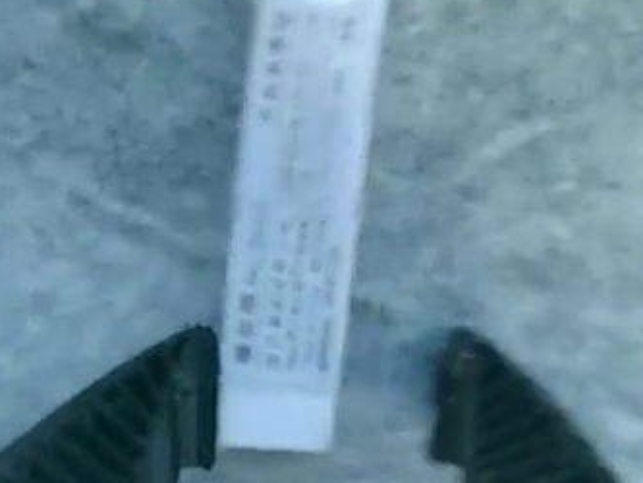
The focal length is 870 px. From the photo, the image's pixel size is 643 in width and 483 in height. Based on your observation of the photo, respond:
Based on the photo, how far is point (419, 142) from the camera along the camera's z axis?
0.122 meters

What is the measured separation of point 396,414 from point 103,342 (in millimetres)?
44

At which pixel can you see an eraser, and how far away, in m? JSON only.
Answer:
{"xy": [307, 172], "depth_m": 0.122}

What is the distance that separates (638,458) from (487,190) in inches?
1.66

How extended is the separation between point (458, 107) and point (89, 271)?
58mm

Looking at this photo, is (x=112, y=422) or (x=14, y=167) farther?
(x=14, y=167)

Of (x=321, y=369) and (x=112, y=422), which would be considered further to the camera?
(x=321, y=369)

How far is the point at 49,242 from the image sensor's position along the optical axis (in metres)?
0.128

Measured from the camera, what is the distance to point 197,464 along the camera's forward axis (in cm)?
12.6

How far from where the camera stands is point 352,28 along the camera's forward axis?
0.388 feet

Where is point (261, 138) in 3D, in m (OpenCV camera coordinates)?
(-0.008, -0.015, 0.122)

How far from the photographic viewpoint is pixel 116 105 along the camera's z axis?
0.409ft

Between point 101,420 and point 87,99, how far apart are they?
0.047 m

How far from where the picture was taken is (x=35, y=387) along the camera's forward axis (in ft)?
0.428

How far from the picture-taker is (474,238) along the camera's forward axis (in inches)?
4.83

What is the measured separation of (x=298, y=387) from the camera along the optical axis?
4.98 inches

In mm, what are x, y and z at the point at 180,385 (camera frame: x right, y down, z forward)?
(-18, 19, 113)
